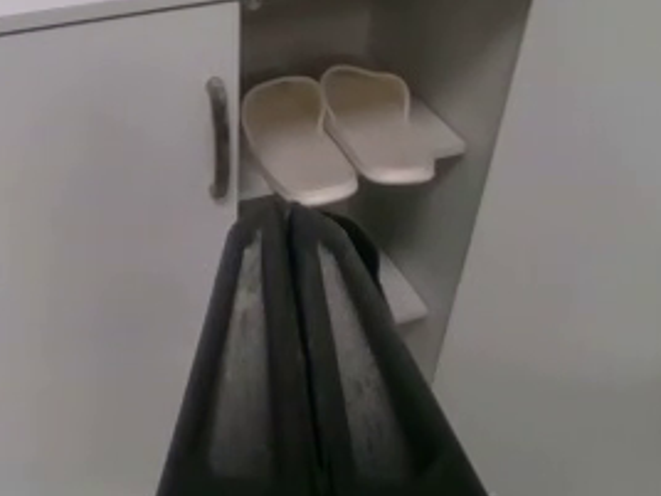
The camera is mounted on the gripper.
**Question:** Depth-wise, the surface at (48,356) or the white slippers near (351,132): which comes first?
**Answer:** surface at (48,356)

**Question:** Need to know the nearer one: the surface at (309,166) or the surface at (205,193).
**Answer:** surface at (205,193)

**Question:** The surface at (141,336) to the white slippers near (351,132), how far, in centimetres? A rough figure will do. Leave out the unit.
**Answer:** 26

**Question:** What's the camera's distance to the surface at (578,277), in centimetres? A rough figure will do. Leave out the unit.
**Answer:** 75

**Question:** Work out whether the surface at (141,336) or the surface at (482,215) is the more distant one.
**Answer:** surface at (482,215)

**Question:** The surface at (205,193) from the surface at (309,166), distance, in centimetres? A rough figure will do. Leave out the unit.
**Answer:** 15

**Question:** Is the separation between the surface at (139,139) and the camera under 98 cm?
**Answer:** yes

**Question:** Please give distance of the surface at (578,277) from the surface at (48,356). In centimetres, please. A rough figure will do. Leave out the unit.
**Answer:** 46

